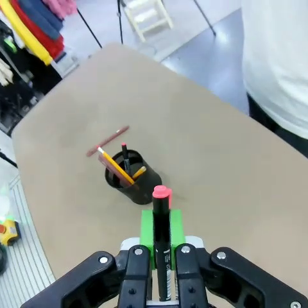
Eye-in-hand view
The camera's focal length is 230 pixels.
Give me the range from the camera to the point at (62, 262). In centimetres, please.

49.5cm

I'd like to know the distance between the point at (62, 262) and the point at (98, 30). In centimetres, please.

356.5cm

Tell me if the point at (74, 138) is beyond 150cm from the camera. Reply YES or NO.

NO

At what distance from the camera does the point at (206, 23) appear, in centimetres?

239.0cm

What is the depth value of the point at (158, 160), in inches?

21.2in

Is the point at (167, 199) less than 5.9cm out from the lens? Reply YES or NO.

NO

